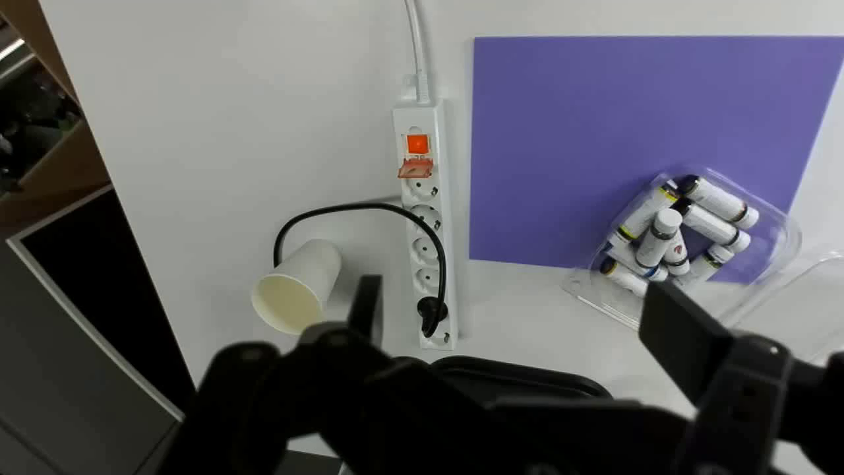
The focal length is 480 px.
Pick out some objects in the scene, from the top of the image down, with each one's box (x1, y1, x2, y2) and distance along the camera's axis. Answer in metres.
purple paper sheet: [469, 37, 844, 267]; 0.510 m
white power strip: [392, 102, 458, 350]; 0.512 m
clear plastic container: [562, 167, 802, 329]; 0.514 m
small white bottle: [680, 175, 760, 230]; 0.485 m
small white bottle: [607, 180, 679, 247]; 0.490 m
small white bottle: [673, 199, 751, 253]; 0.496 m
black power cable: [273, 203, 446, 338]; 0.582 m
small white bottle: [635, 208, 682, 269]; 0.463 m
small white bottle: [663, 230, 690, 276]; 0.520 m
white paper cup: [251, 239, 341, 334]; 0.608 m
small white bottle: [673, 244, 735, 290]; 0.525 m
small white bottle: [599, 257, 648, 298]; 0.548 m

